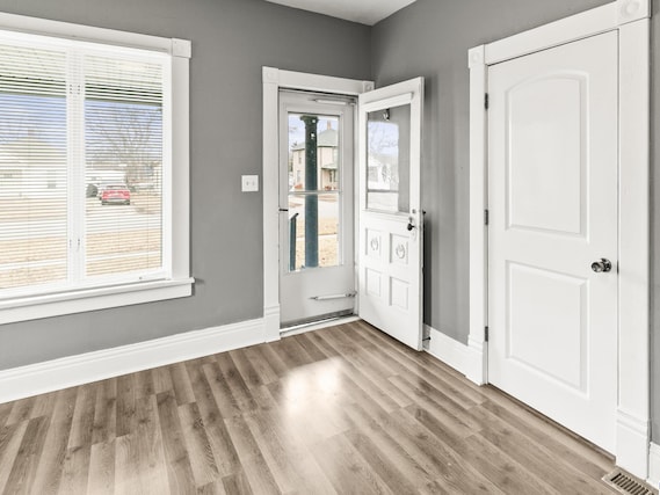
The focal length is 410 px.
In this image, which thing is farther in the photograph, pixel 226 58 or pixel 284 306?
pixel 284 306

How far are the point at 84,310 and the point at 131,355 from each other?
0.44 metres

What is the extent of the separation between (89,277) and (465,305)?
2514 millimetres

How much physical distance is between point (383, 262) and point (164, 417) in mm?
1939

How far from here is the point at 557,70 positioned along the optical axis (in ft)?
6.82

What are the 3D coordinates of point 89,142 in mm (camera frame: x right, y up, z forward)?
(-1537, 677, 2710)

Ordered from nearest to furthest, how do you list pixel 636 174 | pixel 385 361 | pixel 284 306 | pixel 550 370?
pixel 636 174, pixel 550 370, pixel 385 361, pixel 284 306

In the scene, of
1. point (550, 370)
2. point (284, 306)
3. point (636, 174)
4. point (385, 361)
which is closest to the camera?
point (636, 174)

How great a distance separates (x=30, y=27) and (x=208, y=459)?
2627 mm

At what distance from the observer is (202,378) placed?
9.19 feet

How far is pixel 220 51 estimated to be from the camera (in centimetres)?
304

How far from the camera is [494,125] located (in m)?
2.46

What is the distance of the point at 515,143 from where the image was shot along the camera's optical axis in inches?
92.3

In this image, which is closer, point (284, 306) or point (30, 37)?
point (30, 37)

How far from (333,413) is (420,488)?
0.70 m

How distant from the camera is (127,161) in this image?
2832mm

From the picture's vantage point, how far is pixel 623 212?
5.91 feet

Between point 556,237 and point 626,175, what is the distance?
1.50 feet

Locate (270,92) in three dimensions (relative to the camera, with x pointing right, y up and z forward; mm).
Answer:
(-454, 1200, 3218)

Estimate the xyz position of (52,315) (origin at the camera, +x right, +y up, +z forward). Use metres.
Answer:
(-1.74, -0.43, 2.66)

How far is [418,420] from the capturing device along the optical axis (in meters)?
2.26

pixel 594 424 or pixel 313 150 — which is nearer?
pixel 594 424

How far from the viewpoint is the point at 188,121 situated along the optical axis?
2942 millimetres
